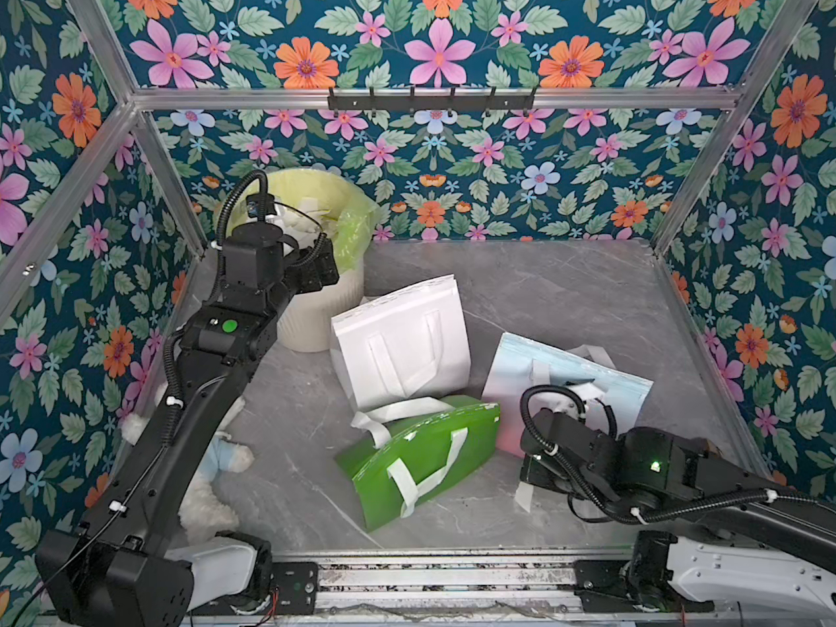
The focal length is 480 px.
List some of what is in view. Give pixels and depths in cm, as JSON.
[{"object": "black hook rack", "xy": [371, 103], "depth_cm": 93.5}]
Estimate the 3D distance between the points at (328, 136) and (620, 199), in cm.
70.5
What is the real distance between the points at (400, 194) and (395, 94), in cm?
25.9
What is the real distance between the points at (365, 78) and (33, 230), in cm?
61.1
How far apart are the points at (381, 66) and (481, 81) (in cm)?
19.8
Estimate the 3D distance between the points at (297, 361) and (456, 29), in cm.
71.1
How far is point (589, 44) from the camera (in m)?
0.884
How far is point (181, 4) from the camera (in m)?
0.825
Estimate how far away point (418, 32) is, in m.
0.864
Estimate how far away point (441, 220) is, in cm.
121.2
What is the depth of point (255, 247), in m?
0.522
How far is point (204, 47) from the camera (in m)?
0.882
